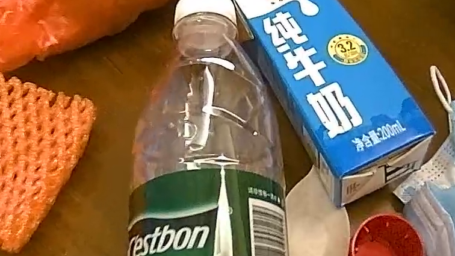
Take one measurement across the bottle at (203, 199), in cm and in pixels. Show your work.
Physical size ~ 5.5 cm
Edges: (130, 199), (283, 199)
Size in the image = 283 - 130 = 153 px
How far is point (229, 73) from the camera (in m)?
0.174
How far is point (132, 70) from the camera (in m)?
0.247
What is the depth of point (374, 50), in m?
0.191
